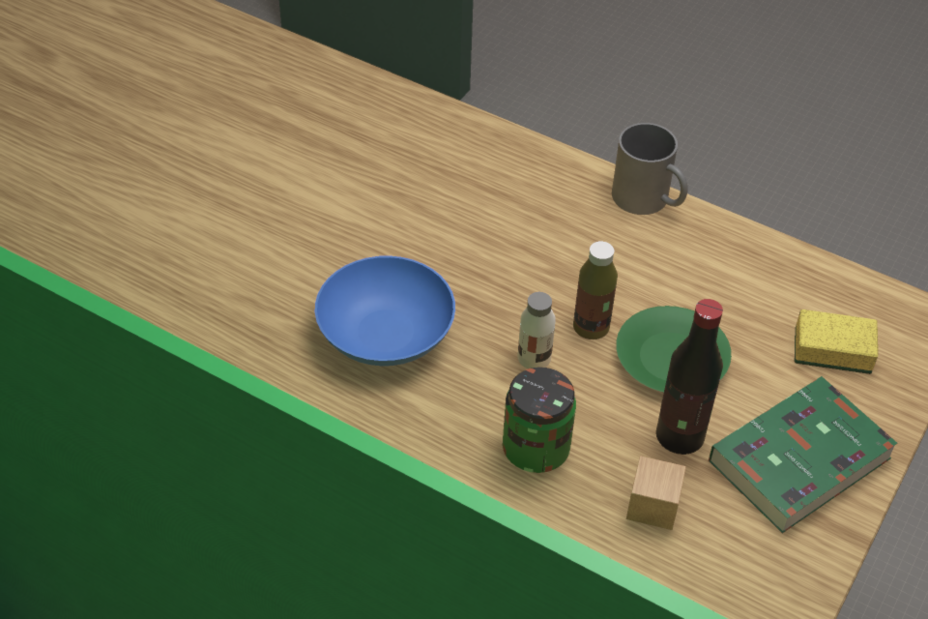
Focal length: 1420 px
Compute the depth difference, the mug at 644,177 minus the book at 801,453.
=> About 0.25 meters
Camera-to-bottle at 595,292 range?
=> About 1.77 meters
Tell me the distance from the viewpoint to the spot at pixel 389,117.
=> About 2.12 meters
